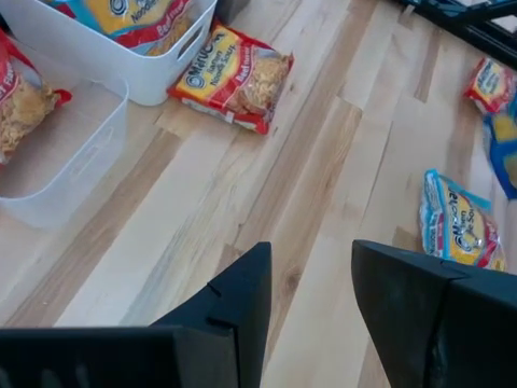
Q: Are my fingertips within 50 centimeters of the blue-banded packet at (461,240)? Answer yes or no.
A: Yes.
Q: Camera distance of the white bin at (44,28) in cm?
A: I'd estimate 33.1 centimeters.
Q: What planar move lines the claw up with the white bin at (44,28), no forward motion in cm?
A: Move the gripper 23.6 centimeters left and 9.5 centimeters up.
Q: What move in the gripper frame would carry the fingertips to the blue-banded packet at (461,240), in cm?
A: The fingertips will meet the blue-banded packet at (461,240) after a gripper-frame move of 18.3 centimeters right, 11.3 centimeters down and 23.6 centimeters forward.
